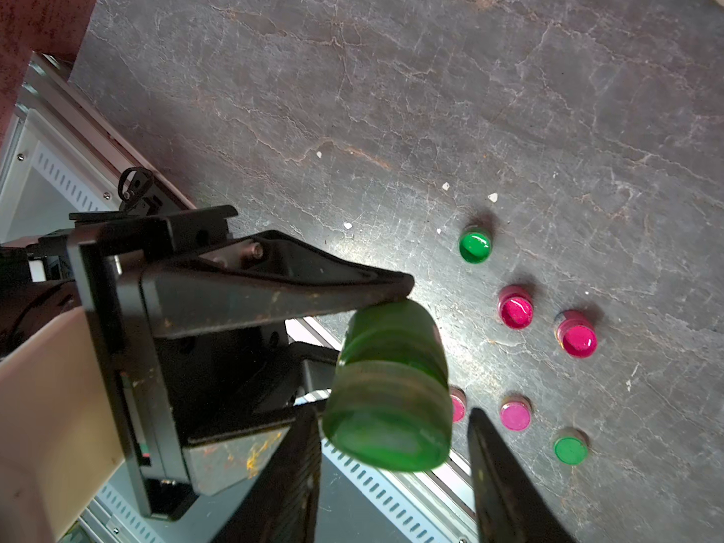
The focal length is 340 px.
Grasp planning: width of the lid? In inches, please.
approximately 1.3 in
Find the distance between the lid and the camera. In inches, please.
approximately 3.2 in
